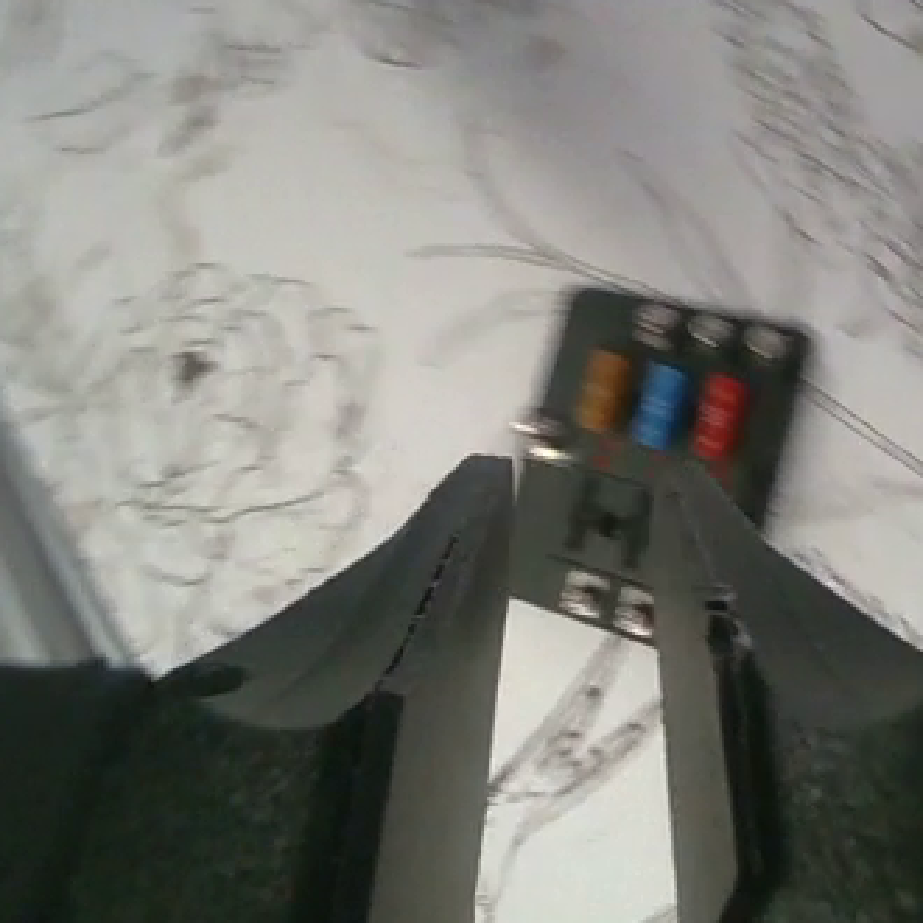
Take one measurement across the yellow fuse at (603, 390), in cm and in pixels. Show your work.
Real size ≈ 2.0 cm
Opposite edges: (595, 432), (612, 350)
Size in the image = √((612 − 595)² + (432 − 350)²) = 84 px
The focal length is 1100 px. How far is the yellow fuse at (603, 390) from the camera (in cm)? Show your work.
Depth = focal length × real size / size in the image = 1100 × 2.0 / 84 = 26.2 cm
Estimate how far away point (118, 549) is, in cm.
36.0
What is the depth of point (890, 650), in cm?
8.4
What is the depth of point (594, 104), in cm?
31.8
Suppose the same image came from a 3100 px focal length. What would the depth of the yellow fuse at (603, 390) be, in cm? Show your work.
Depth = focal length × real size / size in the image = 3100 × 2.0 / 84 = 73.8 cm
